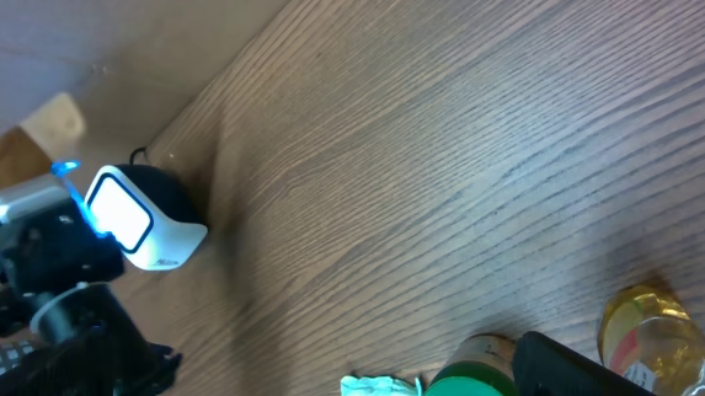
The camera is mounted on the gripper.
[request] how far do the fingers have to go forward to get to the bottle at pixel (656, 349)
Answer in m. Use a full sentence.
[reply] Projected onto the approach axis, the distance from the fingertips to the bottle at pixel (656, 349) comes to 0.080 m.
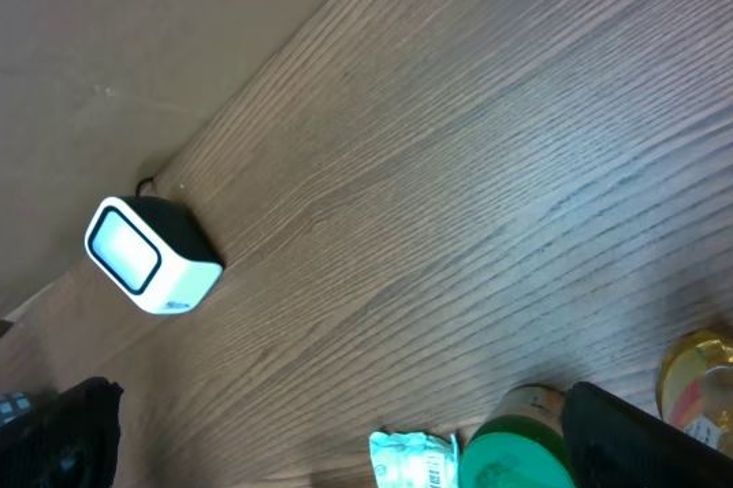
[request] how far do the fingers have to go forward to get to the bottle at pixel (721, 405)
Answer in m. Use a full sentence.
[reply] Projected onto the approach axis, the distance from the fingertips to the bottle at pixel (721, 405) comes to 0.079 m.
